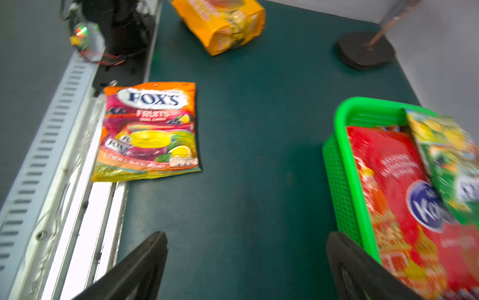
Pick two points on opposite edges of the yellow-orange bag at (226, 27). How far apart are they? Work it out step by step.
Physical size ≈ 18.9 cm
Edges: (188, 27), (263, 27)
Apparent size = 263 − 188 = 75 px
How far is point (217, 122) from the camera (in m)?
0.338
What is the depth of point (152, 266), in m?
0.086
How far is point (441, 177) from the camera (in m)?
0.245
